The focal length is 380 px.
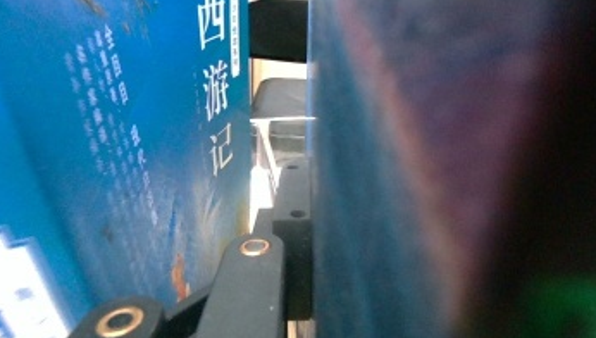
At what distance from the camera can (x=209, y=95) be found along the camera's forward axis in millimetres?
172

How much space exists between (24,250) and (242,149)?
0.557ft

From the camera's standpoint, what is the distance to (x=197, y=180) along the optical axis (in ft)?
0.511

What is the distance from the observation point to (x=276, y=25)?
849 millimetres

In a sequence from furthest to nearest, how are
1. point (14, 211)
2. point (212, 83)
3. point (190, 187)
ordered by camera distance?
point (212, 83) → point (190, 187) → point (14, 211)

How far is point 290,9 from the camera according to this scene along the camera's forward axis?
81.7 cm

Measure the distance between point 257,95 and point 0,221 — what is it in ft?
3.787

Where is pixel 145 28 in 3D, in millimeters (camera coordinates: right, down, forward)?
(-41, -38, 102)

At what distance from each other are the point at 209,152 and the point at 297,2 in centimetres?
71.9

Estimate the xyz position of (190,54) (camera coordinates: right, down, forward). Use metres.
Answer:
(-0.042, -0.045, 0.146)

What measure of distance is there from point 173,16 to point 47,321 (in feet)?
0.307

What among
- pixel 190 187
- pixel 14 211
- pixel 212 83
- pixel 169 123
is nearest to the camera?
pixel 14 211

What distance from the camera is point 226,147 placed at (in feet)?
0.661

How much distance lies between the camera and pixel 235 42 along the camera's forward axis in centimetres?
18.6

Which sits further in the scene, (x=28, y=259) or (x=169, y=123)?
(x=169, y=123)

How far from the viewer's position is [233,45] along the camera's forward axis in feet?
0.609

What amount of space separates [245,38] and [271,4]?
26.92 inches

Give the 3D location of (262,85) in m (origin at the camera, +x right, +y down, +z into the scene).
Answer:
(-0.116, -0.277, 1.239)

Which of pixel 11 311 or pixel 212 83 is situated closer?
pixel 11 311

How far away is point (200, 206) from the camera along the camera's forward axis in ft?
0.534

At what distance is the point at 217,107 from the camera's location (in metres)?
0.182

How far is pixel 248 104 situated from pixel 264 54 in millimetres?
738

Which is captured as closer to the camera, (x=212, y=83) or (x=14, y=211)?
(x=14, y=211)
